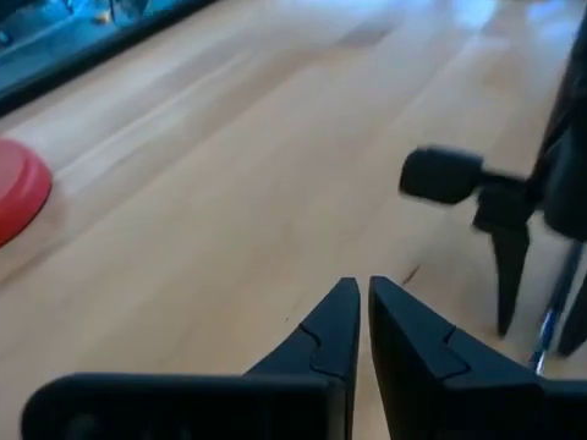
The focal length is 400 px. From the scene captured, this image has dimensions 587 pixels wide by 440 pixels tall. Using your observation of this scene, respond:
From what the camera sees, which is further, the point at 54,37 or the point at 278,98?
the point at 54,37

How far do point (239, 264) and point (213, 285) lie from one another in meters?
0.02

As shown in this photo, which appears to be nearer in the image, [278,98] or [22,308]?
[22,308]

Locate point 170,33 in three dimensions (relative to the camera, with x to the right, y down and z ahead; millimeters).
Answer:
(-175, -266, 574)

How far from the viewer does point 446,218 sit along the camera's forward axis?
11.89 inches

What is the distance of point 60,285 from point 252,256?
0.15 meters

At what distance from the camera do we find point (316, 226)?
31.2 centimetres

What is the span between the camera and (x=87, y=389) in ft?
0.12

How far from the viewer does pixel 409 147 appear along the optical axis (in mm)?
360

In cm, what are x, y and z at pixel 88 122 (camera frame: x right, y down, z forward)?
(-22.5, -10.7, 44.7)

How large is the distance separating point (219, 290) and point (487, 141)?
269mm

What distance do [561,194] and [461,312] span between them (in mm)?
123

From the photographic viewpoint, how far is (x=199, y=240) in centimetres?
31.7

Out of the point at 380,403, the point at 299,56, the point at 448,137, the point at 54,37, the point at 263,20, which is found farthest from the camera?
the point at 54,37

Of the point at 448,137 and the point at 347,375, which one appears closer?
the point at 347,375

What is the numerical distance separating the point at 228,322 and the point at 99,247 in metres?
0.13

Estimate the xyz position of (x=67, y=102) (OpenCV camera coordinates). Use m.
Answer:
(-0.266, -0.139, 0.480)

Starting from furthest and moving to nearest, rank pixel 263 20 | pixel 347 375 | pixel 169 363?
pixel 263 20, pixel 169 363, pixel 347 375

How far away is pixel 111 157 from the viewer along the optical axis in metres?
0.40

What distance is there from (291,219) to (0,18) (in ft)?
11.84

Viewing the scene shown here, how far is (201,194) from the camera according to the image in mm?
350

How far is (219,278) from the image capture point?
0.956 feet

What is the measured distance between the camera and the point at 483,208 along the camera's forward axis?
8.12 inches
